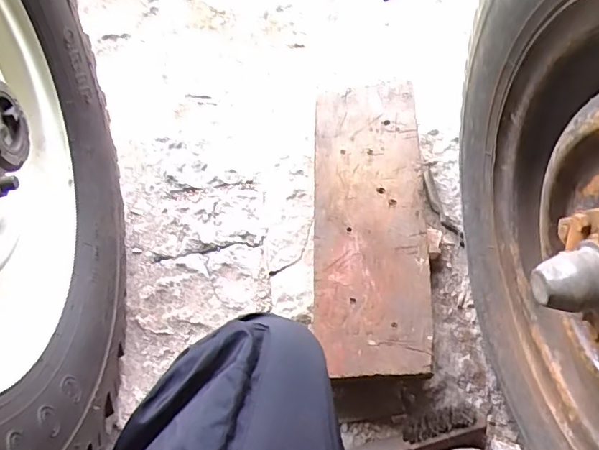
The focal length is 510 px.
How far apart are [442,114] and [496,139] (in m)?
0.32

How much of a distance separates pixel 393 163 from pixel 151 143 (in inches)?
16.14

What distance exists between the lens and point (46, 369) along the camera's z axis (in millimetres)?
497

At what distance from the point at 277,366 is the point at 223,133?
53.4 cm

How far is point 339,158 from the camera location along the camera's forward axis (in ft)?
2.54

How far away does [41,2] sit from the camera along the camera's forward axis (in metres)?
0.56

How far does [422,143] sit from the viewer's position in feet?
2.81

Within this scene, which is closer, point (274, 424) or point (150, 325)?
point (274, 424)

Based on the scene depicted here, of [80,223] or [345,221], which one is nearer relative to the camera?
[80,223]

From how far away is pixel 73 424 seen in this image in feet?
1.61

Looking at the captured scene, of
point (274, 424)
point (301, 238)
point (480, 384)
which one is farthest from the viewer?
point (301, 238)

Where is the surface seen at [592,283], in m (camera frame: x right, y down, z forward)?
(0.228, 0.046, 0.397)

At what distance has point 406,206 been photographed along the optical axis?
0.72m

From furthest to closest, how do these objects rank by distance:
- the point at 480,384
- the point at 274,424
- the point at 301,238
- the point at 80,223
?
the point at 301,238 > the point at 480,384 > the point at 80,223 > the point at 274,424

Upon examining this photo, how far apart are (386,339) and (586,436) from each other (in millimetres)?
232

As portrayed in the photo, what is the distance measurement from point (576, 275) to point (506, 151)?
0.22 m

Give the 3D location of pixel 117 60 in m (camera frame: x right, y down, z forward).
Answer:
(-0.328, -0.297, 0.917)

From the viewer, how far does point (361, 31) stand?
3.294ft

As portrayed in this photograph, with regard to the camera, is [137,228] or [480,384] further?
[137,228]

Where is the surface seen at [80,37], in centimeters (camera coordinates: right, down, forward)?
(-28.1, -24.0, 65.2)

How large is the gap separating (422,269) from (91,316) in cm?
41.6

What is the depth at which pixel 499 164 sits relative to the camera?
1.970ft

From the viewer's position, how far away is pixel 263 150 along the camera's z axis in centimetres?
86.0
